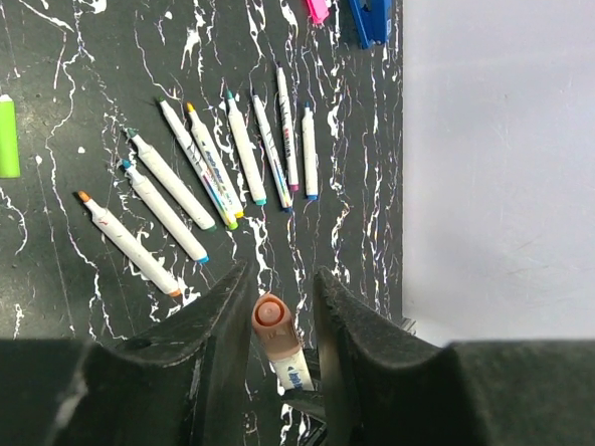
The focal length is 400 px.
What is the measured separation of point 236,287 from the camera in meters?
0.113

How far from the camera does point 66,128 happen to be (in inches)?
9.54

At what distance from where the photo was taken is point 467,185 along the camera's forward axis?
690 mm

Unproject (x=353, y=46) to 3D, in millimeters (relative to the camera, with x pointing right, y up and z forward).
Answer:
(74, 235, 524)

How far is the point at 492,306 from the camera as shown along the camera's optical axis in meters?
0.726

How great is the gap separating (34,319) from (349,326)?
0.770 feet

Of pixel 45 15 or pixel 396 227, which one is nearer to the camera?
pixel 45 15

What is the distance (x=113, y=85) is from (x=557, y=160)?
0.632 metres

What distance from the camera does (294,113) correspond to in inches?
17.11

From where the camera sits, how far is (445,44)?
65.6 cm

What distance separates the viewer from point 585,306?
2.116ft

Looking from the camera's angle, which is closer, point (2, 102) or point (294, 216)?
point (2, 102)

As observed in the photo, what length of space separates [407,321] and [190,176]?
0.637 m

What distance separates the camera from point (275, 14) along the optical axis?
39.3 cm

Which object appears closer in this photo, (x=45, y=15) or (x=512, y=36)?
(x=45, y=15)

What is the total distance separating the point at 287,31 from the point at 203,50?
0.410 feet

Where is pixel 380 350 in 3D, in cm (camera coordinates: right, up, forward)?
(1.5, -2.3, 7.2)

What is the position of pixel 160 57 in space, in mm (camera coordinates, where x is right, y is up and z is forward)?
(-103, 124, 292)

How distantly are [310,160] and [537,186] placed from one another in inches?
16.24

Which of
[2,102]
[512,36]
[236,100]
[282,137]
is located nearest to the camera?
[2,102]

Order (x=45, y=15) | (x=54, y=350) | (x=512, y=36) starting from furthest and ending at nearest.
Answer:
(x=512, y=36) > (x=45, y=15) > (x=54, y=350)

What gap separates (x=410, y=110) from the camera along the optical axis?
2.318ft

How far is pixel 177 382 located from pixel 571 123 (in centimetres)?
71.1
